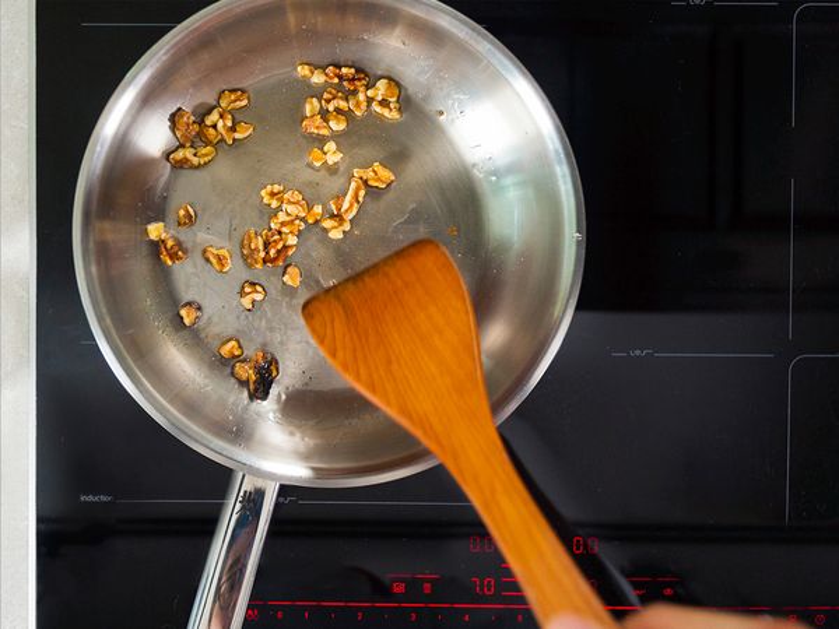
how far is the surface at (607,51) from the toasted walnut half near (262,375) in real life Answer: The 3D distance between the toasted walnut half near (262,375) and the surface at (607,51) comes to 255 millimetres.
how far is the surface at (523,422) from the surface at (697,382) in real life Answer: The 3D distance between the surface at (697,382) and the surface at (523,422) comes to 96 millimetres.
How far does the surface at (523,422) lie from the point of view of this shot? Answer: The distance between the lens and the surface at (523,422) is 695 millimetres.
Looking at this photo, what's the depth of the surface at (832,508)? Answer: Relative to the camera, the surface at (832,508) sits at a depth of 702 millimetres.
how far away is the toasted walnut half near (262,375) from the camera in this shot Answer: The toasted walnut half near (262,375) is at a depth of 698 millimetres.
